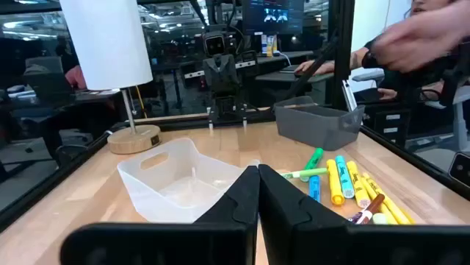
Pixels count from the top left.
[INFO] fingertips to the yellow marker seen at (363, 199): 18.3 cm right; 16.2 cm down; 21.1 cm forward
[INFO] wrist-cam TCP alignment to the teal marker seen at (345, 179): 17.4 cm right; 15.3 cm down
[INFO] Cam-frame TCP up/down to face the yellow highlighter seen at (400, 217): Down
[INFO] the yellow highlighter seen at (400, 217) approach depth from the jaw tips: 16.5 cm
[INFO] jaw tips to the teal marker seen at (345, 179) forward along the gripper's axis: 25.9 cm
[INFO] the yellow highlighter seen at (400, 217) offset from gripper (L/R): 21.0 cm right
